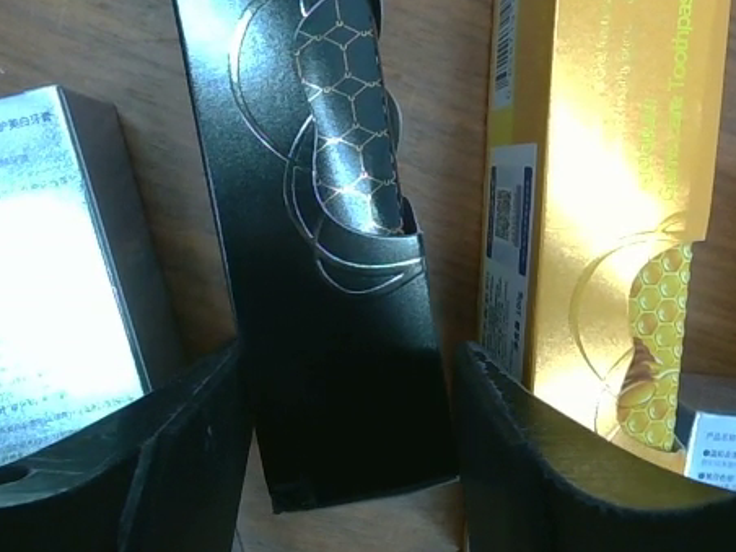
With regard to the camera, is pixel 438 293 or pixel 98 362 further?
pixel 438 293

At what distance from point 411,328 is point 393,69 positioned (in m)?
0.076

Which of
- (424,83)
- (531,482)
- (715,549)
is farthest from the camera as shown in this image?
(424,83)

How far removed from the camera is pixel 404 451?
13.2cm

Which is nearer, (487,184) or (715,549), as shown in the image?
(715,549)

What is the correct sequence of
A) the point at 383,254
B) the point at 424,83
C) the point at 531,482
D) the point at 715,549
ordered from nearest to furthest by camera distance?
the point at 715,549, the point at 531,482, the point at 383,254, the point at 424,83

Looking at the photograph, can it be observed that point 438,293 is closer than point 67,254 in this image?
No

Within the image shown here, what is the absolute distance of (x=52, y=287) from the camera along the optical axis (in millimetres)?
130

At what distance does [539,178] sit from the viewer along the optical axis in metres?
0.131

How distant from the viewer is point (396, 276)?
0.423 ft

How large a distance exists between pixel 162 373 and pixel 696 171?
0.126 m

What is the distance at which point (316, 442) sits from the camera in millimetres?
132

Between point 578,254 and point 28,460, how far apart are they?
104 millimetres

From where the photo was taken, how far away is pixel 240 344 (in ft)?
0.427

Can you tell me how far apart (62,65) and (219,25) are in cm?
6.3

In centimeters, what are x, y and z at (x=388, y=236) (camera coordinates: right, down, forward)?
(0.4, -0.8, 12.8)

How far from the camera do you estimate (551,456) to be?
0.083 meters

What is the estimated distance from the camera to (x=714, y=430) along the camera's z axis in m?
0.155

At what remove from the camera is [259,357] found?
0.427ft

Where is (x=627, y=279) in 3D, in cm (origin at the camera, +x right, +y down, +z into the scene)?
(5.5, 0.1, 13.4)

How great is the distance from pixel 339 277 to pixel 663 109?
0.076 meters

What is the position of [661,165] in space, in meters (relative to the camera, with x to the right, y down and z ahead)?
(0.062, -0.023, 0.130)

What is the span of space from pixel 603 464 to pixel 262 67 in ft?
0.297
